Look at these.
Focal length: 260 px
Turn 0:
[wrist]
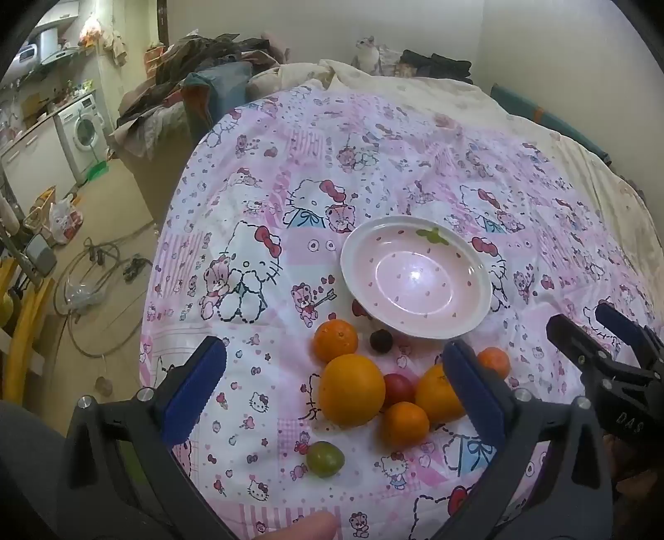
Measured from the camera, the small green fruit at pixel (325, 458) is 0.156 metres away.
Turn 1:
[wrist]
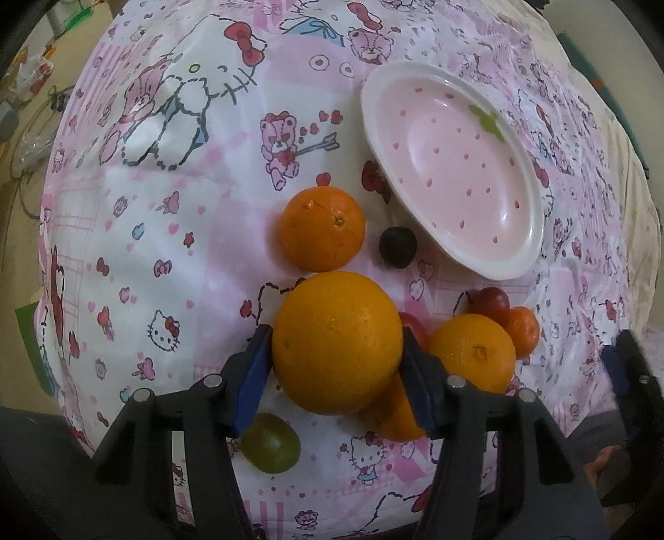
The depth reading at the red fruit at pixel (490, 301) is 0.155 metres.
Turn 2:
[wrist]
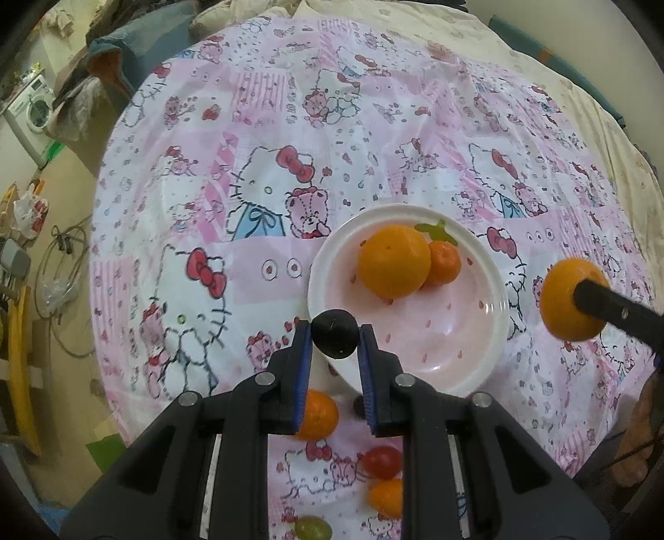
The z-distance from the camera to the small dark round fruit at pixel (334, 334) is 0.111 metres.
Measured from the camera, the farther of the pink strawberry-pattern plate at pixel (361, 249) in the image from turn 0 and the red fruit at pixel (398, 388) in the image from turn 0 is the pink strawberry-pattern plate.
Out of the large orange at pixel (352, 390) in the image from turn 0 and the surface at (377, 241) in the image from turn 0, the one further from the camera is the surface at (377, 241) in the image from turn 0.
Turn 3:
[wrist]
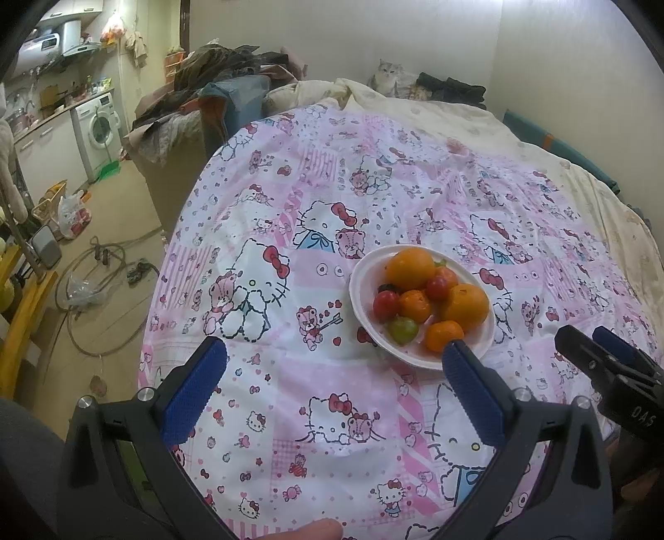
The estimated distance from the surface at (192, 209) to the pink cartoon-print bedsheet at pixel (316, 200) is 0.212 metres.
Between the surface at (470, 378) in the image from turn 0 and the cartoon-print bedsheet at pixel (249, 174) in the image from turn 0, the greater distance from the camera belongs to the cartoon-print bedsheet at pixel (249, 174) in the image from turn 0.
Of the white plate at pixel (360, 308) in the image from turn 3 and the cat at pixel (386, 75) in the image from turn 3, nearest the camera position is the white plate.
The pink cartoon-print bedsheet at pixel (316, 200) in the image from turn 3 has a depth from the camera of 0.438 metres.
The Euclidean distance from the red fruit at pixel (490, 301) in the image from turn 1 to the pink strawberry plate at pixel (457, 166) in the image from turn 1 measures 0.114 metres.
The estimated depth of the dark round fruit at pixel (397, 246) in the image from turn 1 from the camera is 0.142 metres.
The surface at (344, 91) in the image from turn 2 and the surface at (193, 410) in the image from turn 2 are 0.413 metres apart.
